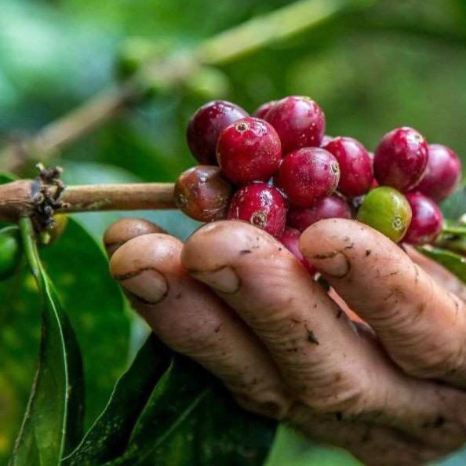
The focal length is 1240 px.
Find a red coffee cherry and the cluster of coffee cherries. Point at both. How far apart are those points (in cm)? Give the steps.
Red coffee cherry: pixel (248, 151), depth ≈ 27.4 cm
Cluster of coffee cherries: pixel (311, 172), depth ≈ 27.7 cm
Difference across the image ≈ 1.4 cm
Depth difference = 27.7 - 27.4 = 0.3 cm
Straight-line distance = √(difference across the image² + depth difference²) = √(1.4² + 0.3²) = 1.4 cm
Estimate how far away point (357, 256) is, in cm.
27.1
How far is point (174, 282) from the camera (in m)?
0.272
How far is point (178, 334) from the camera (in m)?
0.277
